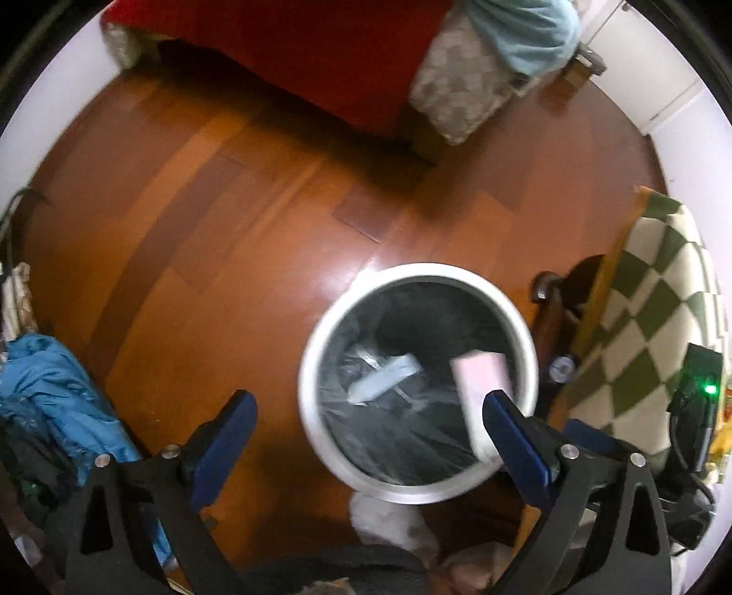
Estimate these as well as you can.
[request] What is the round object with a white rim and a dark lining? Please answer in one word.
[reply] Bin
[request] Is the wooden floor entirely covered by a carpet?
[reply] No, the wooden floor is largely uncovered.
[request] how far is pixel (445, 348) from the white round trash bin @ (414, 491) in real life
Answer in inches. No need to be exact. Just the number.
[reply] 8
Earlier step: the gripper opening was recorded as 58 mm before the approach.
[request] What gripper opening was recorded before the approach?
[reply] The recorded gripper opening was 58 mm.
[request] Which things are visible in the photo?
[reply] The photo shows a round bin with a dark liner and pale items inside, a wooden floor, a red cloth, a checkered cloth, blue fabric and two gripper fingers.
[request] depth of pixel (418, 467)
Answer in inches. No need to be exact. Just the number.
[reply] 11
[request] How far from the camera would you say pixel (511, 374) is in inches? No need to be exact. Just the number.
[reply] 11
